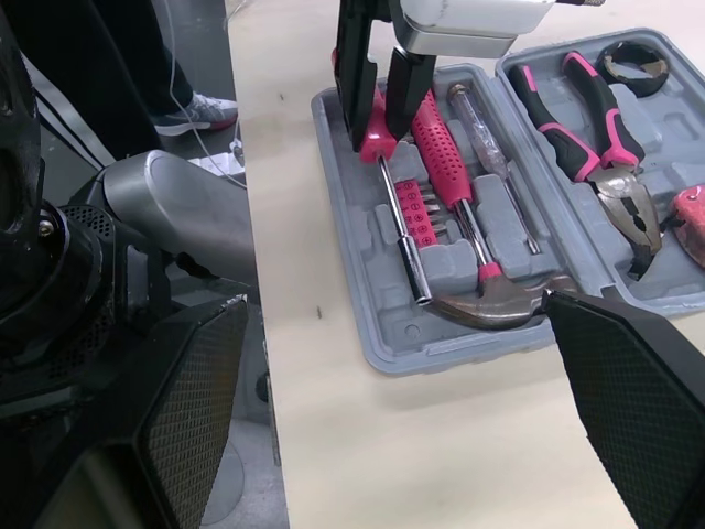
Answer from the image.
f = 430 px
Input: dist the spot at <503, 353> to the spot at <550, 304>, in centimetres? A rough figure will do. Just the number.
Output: 13
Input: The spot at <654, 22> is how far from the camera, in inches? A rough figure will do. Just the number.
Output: 13
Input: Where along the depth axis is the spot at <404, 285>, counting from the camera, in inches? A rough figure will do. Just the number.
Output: 9
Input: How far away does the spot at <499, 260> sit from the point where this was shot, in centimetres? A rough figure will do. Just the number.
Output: 23
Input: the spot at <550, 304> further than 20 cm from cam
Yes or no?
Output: no
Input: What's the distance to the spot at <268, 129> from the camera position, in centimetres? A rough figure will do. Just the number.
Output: 31
